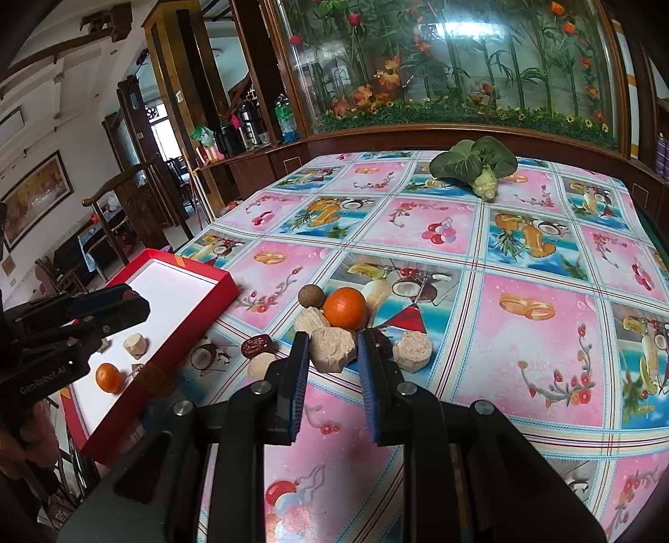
[request] What's the camera depth reading for point (279, 323)?
[reply] 0.227 m
[request] The beige chunk at (333, 348) or point (402, 70), which one's closer?
[reply] The beige chunk at (333, 348)
[request] What's the range from the camera to point (144, 122)?
[reply] 2.369 m
[request] Point (396, 90) vs point (301, 386): is the first one nearer the camera?
[reply] No
[request] what's the gap in depth from point (527, 319) to point (356, 209)
[reply] 0.213 m
[request] Any idea how far point (356, 209) is from the beige chunk at (333, 348)?
[reply] 0.291 m
[request] How far are point (402, 70) and point (301, 386) from each other?
[reply] 1.357 m
